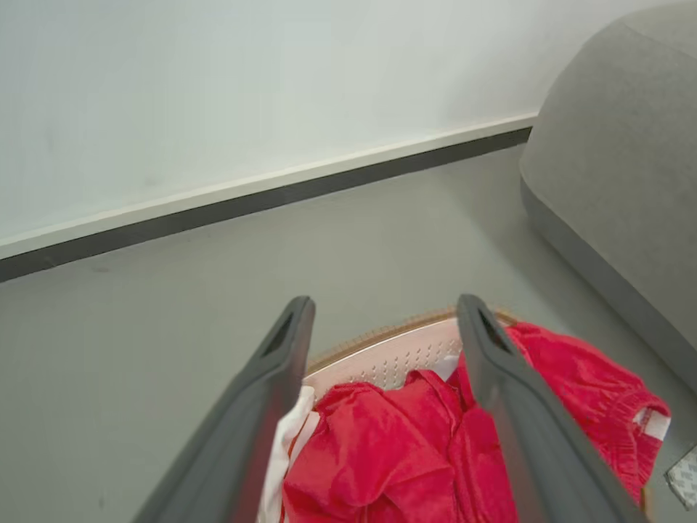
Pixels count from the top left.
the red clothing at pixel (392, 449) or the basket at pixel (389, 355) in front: The red clothing.
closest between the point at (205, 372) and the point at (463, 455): The point at (463, 455).
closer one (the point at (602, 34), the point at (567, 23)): The point at (602, 34).
